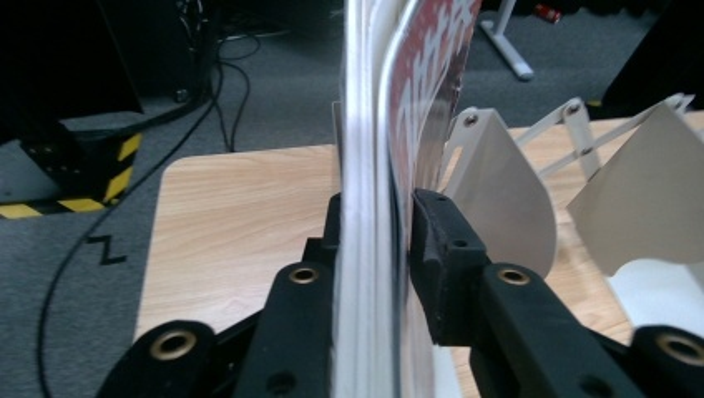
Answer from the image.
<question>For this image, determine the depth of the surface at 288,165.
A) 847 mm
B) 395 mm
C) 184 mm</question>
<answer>B)</answer>
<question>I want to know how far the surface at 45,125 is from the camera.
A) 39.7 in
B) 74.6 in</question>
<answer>A)</answer>
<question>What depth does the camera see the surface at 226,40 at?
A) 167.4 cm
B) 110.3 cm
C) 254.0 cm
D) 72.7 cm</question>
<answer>A)</answer>
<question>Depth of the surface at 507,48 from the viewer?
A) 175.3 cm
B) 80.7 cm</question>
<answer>A)</answer>
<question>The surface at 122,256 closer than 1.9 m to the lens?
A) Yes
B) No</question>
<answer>A)</answer>
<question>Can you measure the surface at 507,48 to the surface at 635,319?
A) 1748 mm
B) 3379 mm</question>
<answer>A)</answer>
